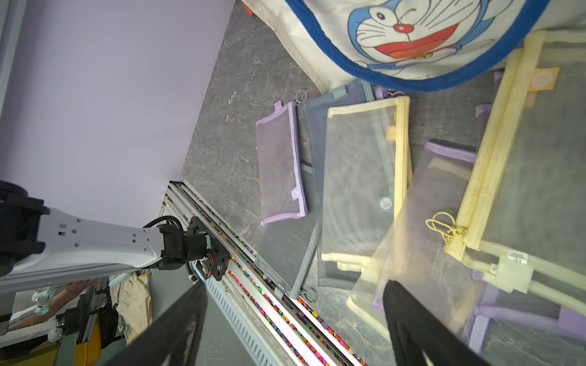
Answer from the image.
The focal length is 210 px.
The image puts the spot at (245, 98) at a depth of 0.54 m.
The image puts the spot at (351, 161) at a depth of 0.32 m.
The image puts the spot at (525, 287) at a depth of 0.19 m.
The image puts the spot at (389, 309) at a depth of 0.09 m.
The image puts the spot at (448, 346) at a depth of 0.06 m.
